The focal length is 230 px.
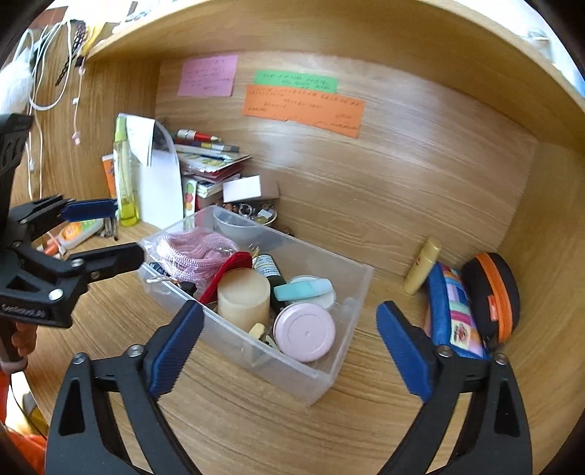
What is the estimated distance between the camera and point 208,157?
343 millimetres

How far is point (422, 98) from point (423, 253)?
246 millimetres

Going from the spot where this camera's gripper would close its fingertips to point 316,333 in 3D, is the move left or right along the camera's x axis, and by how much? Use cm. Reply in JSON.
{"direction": "right", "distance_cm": 2.6}

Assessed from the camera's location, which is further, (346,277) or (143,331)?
(346,277)

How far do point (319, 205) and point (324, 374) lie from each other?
298mm

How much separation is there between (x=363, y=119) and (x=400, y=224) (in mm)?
186

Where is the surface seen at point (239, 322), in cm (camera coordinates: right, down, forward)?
(-4.7, 7.5, 20.6)

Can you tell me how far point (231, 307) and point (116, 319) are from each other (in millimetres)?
170

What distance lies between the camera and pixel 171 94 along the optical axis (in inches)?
14.88

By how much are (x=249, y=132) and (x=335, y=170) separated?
17.0 cm

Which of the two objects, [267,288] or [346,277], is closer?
[267,288]

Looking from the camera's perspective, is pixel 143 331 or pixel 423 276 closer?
pixel 143 331

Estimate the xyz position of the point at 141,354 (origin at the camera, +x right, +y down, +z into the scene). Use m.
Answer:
(-0.053, 0.040, 0.062)

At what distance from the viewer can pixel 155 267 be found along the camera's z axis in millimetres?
213

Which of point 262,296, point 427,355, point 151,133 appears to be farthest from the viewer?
point 151,133

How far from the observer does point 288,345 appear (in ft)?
0.67

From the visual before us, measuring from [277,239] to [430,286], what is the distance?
0.816 feet

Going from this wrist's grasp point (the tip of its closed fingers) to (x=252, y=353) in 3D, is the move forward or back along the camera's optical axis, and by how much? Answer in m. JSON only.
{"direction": "forward", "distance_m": 0.046}

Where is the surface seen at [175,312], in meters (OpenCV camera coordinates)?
(-0.131, 0.079, 0.230)

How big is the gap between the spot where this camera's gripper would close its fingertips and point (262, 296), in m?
0.09

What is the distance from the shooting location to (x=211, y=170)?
309 mm

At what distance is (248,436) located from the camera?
0.15 metres

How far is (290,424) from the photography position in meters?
0.17

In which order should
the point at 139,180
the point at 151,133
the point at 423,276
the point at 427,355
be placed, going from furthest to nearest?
the point at 139,180 > the point at 423,276 > the point at 151,133 > the point at 427,355

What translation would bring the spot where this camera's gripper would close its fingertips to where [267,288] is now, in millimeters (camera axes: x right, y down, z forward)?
(-22, 8, 94)

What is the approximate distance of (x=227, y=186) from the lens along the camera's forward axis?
14.11 inches

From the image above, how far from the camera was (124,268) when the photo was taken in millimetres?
110
